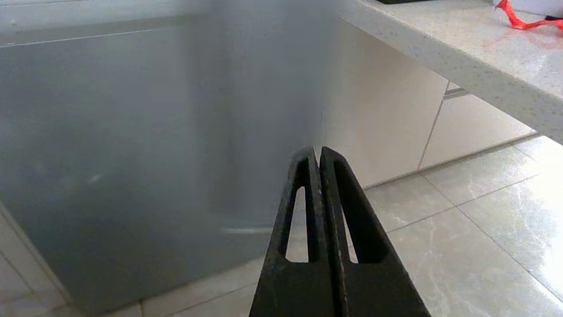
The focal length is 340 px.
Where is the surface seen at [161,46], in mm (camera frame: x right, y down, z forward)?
(-207, -193, 606)

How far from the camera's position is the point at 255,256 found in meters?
1.071

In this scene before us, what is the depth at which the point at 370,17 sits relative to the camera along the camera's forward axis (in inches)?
21.48

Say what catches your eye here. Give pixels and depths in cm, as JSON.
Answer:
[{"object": "floor tiles", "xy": [480, 232], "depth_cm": 123.9}]

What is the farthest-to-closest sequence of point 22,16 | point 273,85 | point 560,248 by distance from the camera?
point 560,248
point 273,85
point 22,16

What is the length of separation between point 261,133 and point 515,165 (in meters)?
1.295

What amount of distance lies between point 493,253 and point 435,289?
0.293 m

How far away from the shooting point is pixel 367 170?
122.1 centimetres

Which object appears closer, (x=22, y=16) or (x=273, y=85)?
(x=22, y=16)

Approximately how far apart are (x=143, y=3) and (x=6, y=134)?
0.314 meters

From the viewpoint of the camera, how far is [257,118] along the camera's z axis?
2.578 feet

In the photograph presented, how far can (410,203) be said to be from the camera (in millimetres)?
1318

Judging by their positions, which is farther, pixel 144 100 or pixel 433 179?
pixel 433 179

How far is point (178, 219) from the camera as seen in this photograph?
0.847m

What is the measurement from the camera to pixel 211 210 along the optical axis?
34.53 inches

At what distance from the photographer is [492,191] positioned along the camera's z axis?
4.560ft

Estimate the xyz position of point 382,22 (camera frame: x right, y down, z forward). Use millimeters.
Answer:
(155, -207, 528)

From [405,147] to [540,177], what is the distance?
0.724m
